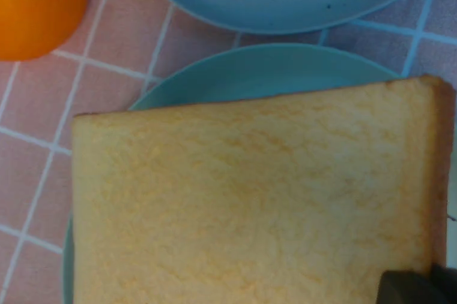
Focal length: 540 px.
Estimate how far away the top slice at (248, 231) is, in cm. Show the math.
True size ≈ 9.1 cm
Edge pixels: (73, 231), (445, 231)
Size in pixels = 445 - 73 = 372 px
Depth = focal length · true size / size in pixels = 540 · 9.1 / 372 = 13.2 cm
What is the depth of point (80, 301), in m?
0.14
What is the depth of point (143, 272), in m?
0.14
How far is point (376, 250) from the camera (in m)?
0.11
